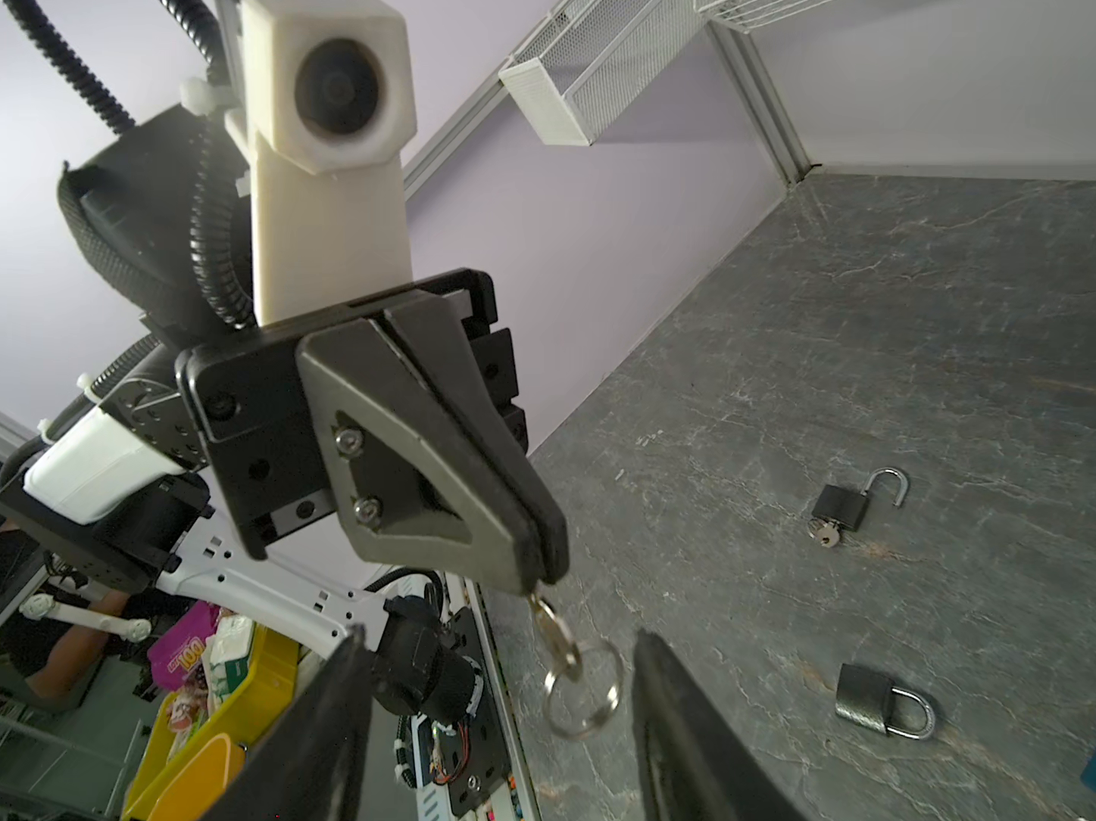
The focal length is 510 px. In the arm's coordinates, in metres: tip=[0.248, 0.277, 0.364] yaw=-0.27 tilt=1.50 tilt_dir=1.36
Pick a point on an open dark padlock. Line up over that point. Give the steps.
Open dark padlock: at (855, 505)
Where the gripper would land: below the image
Gap right in the image ≈ 0.083 m
Gap up in the image ≈ 0.236 m
Image right, in the arm's axes = (cos(yaw), sin(yaw)) = (cos(-0.27), sin(-0.27)) = (0.964, -0.267)
Image up, in the arm's axes = (-sin(yaw), cos(yaw)) = (0.267, 0.964)
Move = gap right * image right + gap up * image up = 0.083 * (0.964, -0.267) + 0.236 * (0.267, 0.964) = (0.143, 0.205) m
Goal = tip + move = (0.248, 0.277) + (0.143, 0.205) = (0.391, 0.482) m
Length of the move = sqrt(0.143^2 + 0.205^2) = 0.250 m
Lined up before the move (within 0.02 m)? 0.250 >= 0.02, so no
